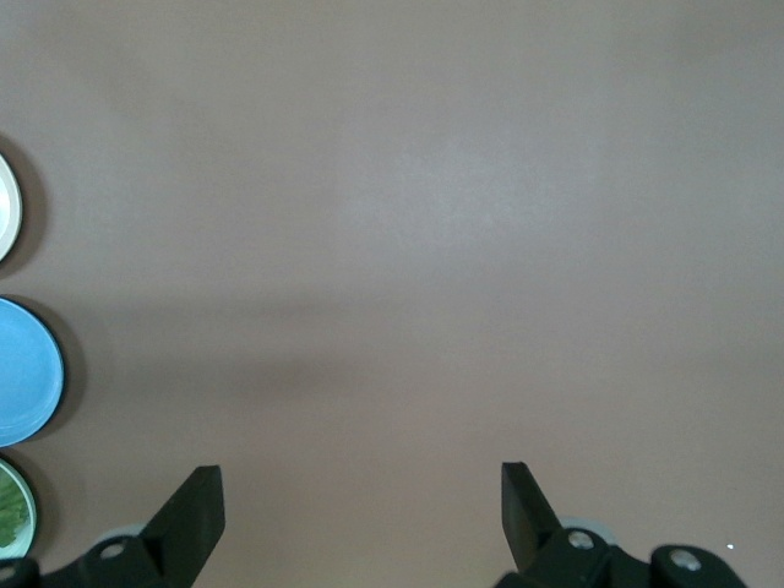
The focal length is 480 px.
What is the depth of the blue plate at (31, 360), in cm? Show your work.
Physical size ≈ 15.8 cm
Edges: (31, 314), (31, 435)
Size in pixels = 435 - 314 = 121 px
Depth = focal length · physical size / size in pixels = 480 · 15.8 / 121 = 62.7 cm
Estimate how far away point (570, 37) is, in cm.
58.5
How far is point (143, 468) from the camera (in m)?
0.646
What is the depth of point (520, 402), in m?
0.647
